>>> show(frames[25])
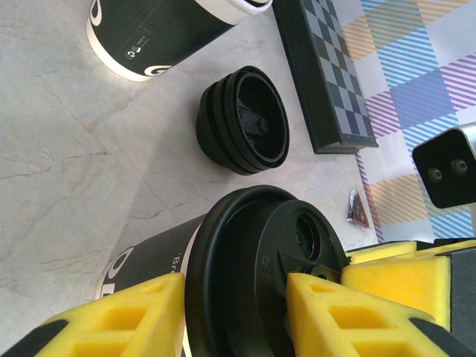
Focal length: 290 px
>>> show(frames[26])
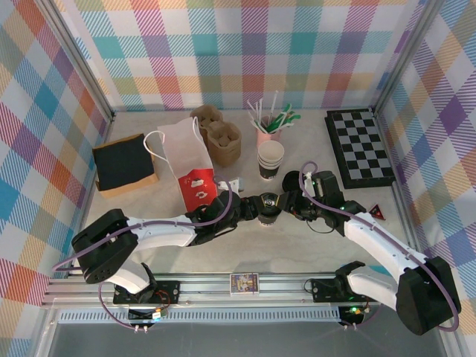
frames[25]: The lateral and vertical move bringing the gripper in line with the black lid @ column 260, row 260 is 0.3in right and 0.3in up.
